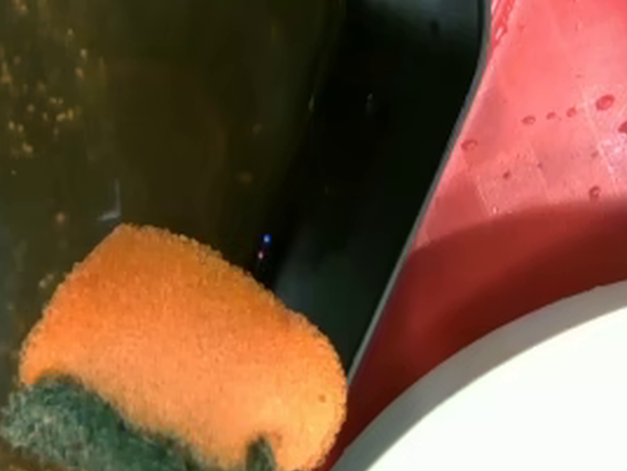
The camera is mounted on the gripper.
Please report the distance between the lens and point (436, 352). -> The z-distance from the camera to point (436, 352) is 166 mm.
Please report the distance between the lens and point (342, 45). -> The z-distance from the camera to point (342, 45) is 129 mm.
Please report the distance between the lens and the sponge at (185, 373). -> The z-distance from the camera to the sponge at (185, 373) is 74 mm.
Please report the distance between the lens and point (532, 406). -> The z-distance from the camera to point (532, 406) is 166 mm.
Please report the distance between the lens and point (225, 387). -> The z-distance from the camera to point (225, 387) is 74 mm.
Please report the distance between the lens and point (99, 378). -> The z-distance from the camera to point (99, 378) is 71 mm.
